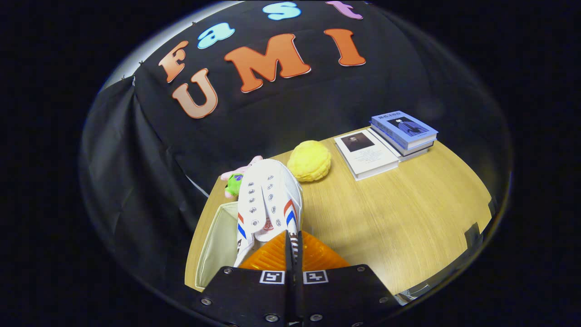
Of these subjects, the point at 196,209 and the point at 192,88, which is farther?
the point at 196,209

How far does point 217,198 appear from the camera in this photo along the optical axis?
654 millimetres

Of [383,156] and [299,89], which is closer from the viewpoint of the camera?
[383,156]

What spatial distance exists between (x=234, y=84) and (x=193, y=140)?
47.7cm

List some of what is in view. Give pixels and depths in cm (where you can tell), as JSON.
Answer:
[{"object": "white sneaker", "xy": [268, 200]}, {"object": "open storage box", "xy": [213, 245], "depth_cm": 24.3}]

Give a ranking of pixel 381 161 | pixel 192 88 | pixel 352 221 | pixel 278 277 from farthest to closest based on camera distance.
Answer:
pixel 192 88, pixel 381 161, pixel 352 221, pixel 278 277

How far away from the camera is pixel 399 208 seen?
0.315 m

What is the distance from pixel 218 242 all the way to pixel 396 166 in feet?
1.894

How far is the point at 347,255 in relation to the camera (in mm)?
271

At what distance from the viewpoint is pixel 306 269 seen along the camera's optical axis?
2.98 inches

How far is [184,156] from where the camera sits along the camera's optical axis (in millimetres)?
819

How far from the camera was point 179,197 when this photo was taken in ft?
2.530

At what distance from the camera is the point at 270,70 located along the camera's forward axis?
54.5 centimetres

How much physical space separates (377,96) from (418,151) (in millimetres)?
442

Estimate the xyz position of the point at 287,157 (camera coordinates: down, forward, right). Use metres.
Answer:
(-0.067, 0.716, -0.035)

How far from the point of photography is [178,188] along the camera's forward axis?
0.782 metres

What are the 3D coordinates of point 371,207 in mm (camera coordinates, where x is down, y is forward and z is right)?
(119, 355, 208)

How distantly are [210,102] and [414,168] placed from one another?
0.978m
